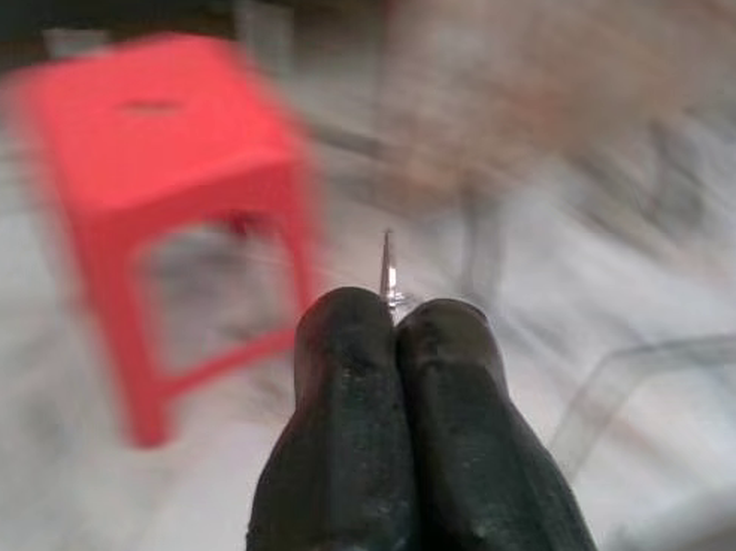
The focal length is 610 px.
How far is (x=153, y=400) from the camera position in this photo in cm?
76.3

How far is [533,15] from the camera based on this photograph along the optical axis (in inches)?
31.41

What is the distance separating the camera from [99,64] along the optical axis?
0.795 m

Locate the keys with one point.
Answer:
(387, 274)

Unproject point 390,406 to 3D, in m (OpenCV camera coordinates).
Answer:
(0.002, 0.015, 0.067)

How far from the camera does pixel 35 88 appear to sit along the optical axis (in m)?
0.755

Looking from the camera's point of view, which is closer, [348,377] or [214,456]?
[348,377]

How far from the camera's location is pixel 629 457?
0.908 m

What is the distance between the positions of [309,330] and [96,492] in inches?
34.77

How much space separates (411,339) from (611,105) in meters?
1.017

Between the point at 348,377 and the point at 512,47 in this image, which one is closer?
the point at 348,377

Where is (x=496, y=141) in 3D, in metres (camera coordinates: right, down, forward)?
(0.188, -0.198, 0.900)

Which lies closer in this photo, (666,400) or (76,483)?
(76,483)

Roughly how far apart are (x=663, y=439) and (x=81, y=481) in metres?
0.883

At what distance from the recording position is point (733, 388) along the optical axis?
39.43 inches

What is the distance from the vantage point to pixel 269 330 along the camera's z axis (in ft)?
3.310

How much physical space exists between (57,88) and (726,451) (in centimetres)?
109.5

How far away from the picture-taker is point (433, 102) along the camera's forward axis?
0.799m
